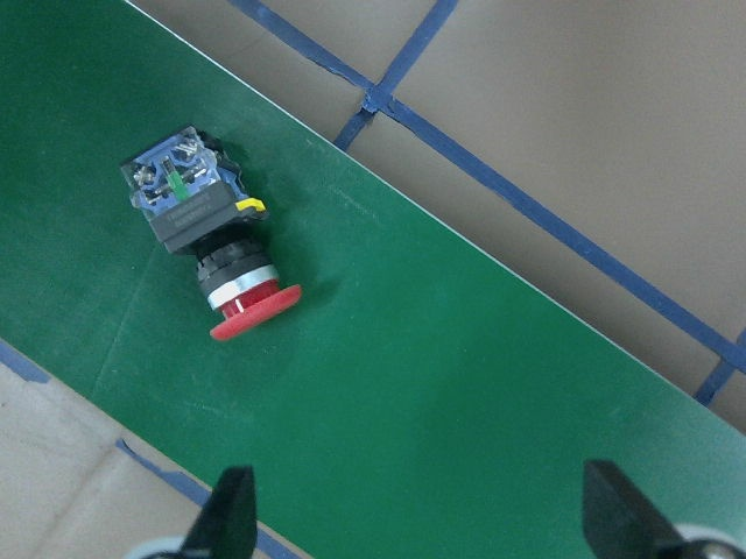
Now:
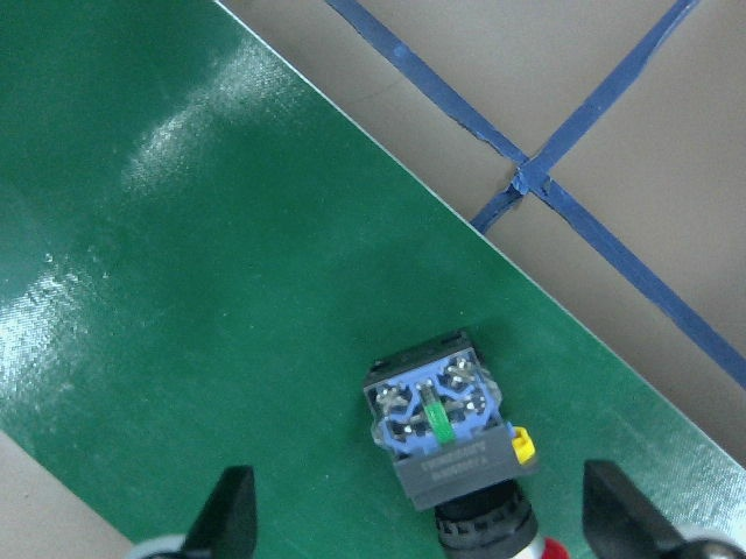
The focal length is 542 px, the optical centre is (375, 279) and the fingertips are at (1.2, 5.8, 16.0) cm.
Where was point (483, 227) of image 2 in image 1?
[343, 143]
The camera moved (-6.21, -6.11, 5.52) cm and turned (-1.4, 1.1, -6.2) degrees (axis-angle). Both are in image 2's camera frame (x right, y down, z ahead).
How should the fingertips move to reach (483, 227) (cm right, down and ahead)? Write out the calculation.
Same point in image 1: (343, 143)
Lens distortion: small
Corrected for the turn = (343, 143) rotated by (1.4, -1.1, 6.2) degrees = (348, 125)
Shift in x = 348 - 483 = -135 px
Pixels from centre = 348 - 375 = -27 px
Depth = (focal length × move right - pixels from centre × move ahead) / shift = (542 × (-6.21) - (-27) × 5.52) / (-135) = (-3365.82 - (-149.04)) / (-135) = -3216.78 / (-135) = 23.8 cm
Right of the camera = (x - centre x) × depth / focal length = (483 - 375) × 23.8 / 542 = 4.7 cm
Down from the camera = (y - centre y) × depth / focal length = (227 - 279) × 23.8 / 542 = -2.3 cm
From the fingertips = (right, down, depth) - fingertips = (4.7, -2.3, 23.8) - (1.2, 5.8, 16.0) = (3.5, -8.1, 7.8) cm
Is that point where the fingertips would close? no
